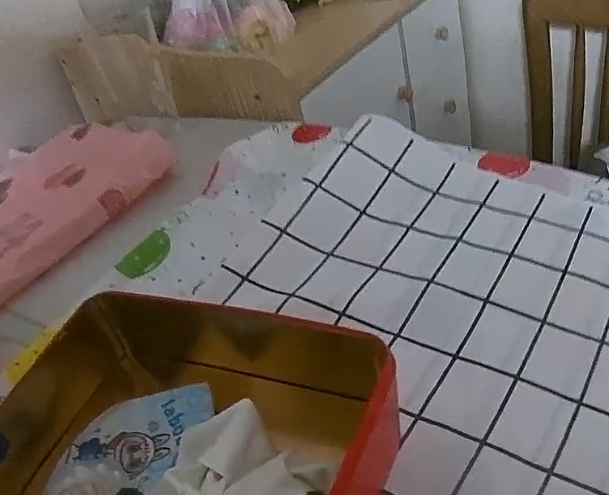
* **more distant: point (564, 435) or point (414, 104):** Point (414, 104)
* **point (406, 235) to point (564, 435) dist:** 185mm
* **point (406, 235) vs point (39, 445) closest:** Point (39, 445)
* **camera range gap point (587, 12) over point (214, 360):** 517mm
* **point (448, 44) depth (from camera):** 975mm
